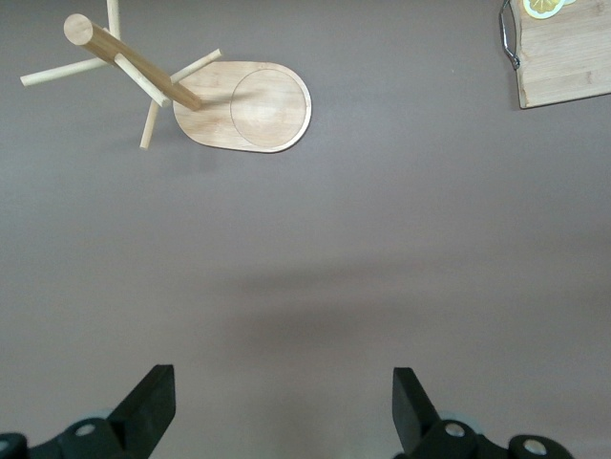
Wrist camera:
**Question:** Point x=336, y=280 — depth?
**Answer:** About 622 millimeters.

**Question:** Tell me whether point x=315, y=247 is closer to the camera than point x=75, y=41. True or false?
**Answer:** False.

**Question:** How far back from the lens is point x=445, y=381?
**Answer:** About 641 millimeters.

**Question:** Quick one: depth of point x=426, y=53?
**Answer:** About 567 millimeters.

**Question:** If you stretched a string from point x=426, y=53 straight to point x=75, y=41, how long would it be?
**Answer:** About 473 millimeters.

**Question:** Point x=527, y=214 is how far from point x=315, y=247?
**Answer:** About 348 millimeters.

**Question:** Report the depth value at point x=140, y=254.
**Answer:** About 628 millimeters.

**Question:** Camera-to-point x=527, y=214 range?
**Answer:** About 596 millimeters.

